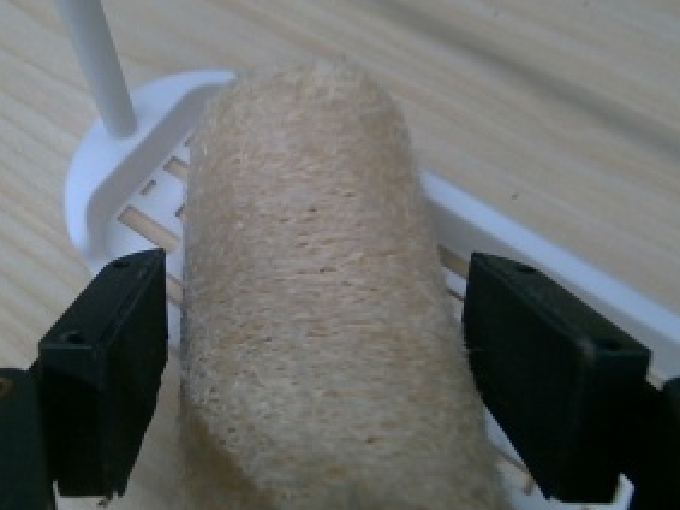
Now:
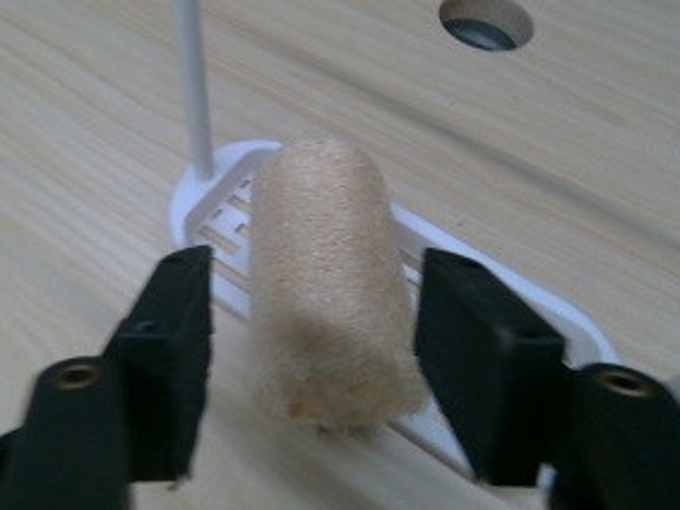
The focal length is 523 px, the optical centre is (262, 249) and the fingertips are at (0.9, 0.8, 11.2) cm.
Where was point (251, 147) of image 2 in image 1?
[198, 82]
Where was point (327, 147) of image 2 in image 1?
[316, 79]
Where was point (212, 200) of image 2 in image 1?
[138, 168]
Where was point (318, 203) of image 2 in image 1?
[302, 180]
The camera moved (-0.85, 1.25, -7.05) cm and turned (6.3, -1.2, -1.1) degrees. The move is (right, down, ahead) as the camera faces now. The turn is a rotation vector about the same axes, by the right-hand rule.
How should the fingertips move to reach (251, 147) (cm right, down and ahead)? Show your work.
Same point in image 1: (198, 82)
Lens distortion: small
With the camera's turn undone = (198, 82) rotated by (-6.3, 1.2, 1.1) degrees = (213, 143)
Parallax in x = 213 - 251 = -38 px
Pixels from centre = 213 - 262 = -49 px
Depth = (focal length * move right - pixels from centre * move ahead) / parallax = (523 * (-0.85) - (-49) * (-7.05)) / (-38) = (-444.55 - 345.45) / (-38) = -790 / (-38) = 20.8 cm
Right of the camera = (x - centre x) * depth / focal length = (251 - 262) * 20.8 / 523 = -0.4 cm
Down from the camera = (y - centre y) * depth / focal length = (147 - 249) * 20.8 / 523 = -4.1 cm
Offset = (right, down, depth) - fingertips = (-0.4, -4.1, 20.8) - (0.9, 0.8, 11.2) = (-1.3, -4.9, 9.6) cm
Between the fingers? no
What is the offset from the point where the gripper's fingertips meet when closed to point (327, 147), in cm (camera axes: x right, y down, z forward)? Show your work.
Same point in image 1: (316, 79)
Lens distortion: small
With the camera's turn undone = (316, 79) rotated by (-6.3, 1.2, 1.1) degrees = (328, 141)
Parallax in y = 141 - 147 = -6 px, too small to triangulate
Depth by eye ~ 16.5 cm
Right of the camera = (x - centre x) * depth / focal length = (327 - 262) * 16.5 / 523 = 2.1 cm
Down from the camera = (y - centre y) * depth / focal length = (147 - 249) * 16.5 / 523 = -3.2 cm
Offset = (right, down, depth) - fingertips = (2.1, -3.2, 16.5) - (0.9, 0.8, 11.2) = (1.2, -4.0, 5.3) cm
Between the fingers? no
